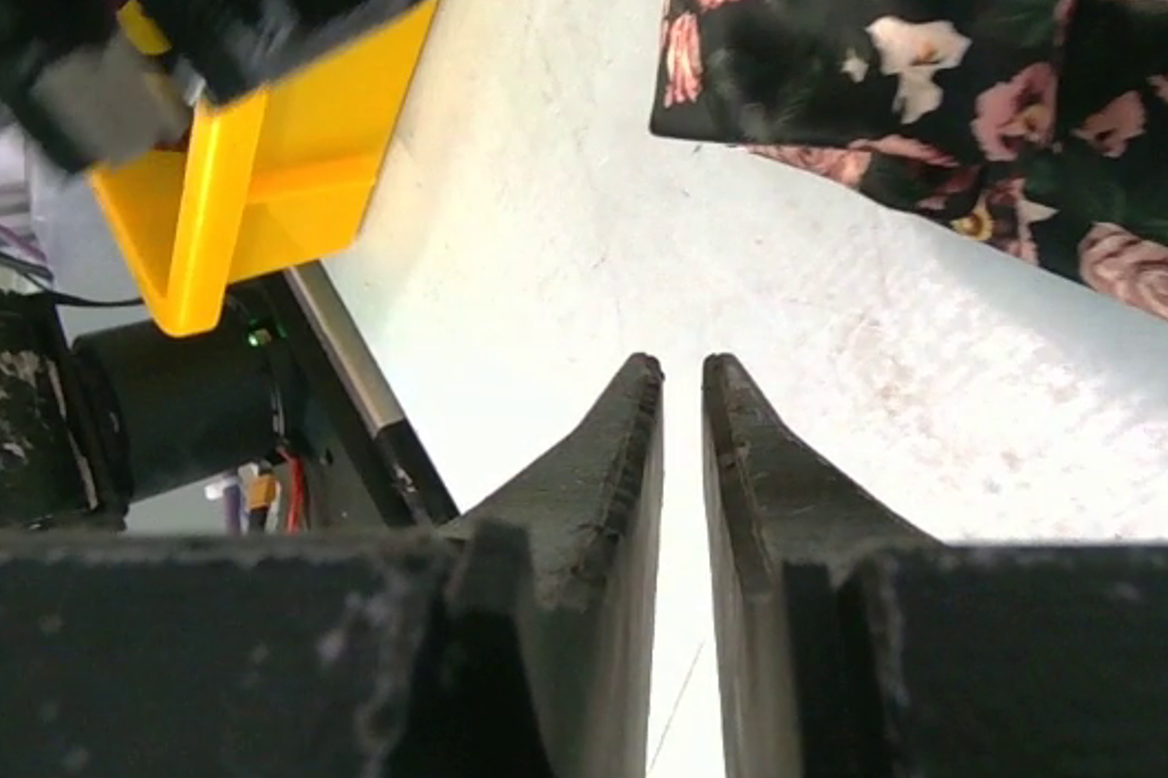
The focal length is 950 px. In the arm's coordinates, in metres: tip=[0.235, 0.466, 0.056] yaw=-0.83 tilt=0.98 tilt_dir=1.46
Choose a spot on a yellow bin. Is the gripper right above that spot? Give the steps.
Yellow bin: at (236, 208)
Spot straight below the gripper: (853, 313)
Error right in the picture ≈ -0.155 m
Error up in the picture ≈ 0.011 m
Picture right, in the arm's axes = (cos(yaw), sin(yaw)) = (cos(-0.83), sin(-0.83)) = (0.675, -0.738)
Picture up, in the arm's axes = (-sin(yaw), cos(yaw)) = (0.738, 0.675)
Move = error right * picture right + error up * picture up = -0.155 * (0.675, -0.738) + 0.011 * (0.738, 0.675) = (-0.097, 0.122) m
Target = tip + move = (0.235, 0.466) + (-0.097, 0.122) = (0.138, 0.588) m
Distance to move = sqrt((-0.097)^2 + 0.122^2) = 0.156 m
Lined up (within 0.02 m)? 0.156 >= 0.02, so no
